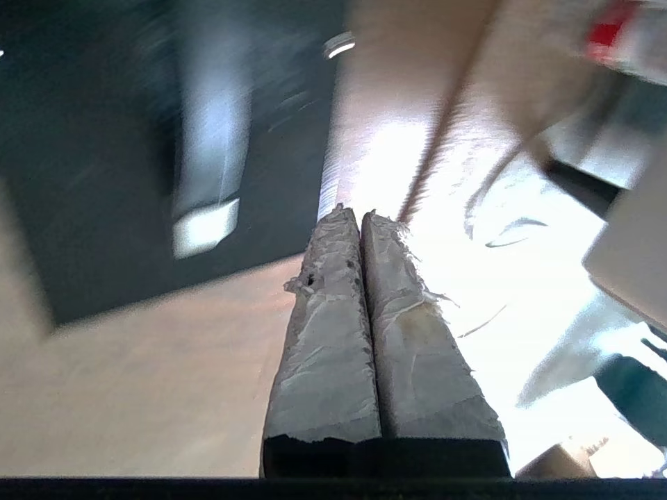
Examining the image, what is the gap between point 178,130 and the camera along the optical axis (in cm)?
20.4

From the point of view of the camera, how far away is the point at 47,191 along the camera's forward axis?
188 mm

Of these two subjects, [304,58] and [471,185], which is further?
[471,185]

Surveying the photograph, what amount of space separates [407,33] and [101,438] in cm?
54.8

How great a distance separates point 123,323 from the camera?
42.8 cm

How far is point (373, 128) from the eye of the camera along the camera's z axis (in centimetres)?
47.8

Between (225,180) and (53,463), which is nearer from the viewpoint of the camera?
(225,180)

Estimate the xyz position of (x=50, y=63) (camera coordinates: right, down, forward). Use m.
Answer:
(-0.107, -0.071, 0.165)

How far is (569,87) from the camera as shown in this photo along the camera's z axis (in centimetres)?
63.0

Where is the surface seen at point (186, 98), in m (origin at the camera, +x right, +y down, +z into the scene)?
(-0.066, -0.068, 0.198)

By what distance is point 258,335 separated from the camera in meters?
0.569

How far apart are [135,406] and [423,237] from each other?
0.431 m

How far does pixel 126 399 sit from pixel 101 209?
0.363 m

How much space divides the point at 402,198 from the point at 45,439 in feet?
1.591

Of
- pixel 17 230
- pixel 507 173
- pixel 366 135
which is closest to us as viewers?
pixel 17 230

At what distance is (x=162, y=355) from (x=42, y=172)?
345 mm

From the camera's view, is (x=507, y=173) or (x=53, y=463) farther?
(x=507, y=173)

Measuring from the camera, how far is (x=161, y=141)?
0.203 meters

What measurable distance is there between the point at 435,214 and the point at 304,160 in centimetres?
41.0

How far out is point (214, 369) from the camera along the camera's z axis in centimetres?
55.3

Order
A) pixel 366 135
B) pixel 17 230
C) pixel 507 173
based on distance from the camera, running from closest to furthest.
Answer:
1. pixel 17 230
2. pixel 366 135
3. pixel 507 173

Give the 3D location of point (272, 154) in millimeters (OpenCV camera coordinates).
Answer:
(-33, -51, 241)

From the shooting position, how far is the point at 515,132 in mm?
627
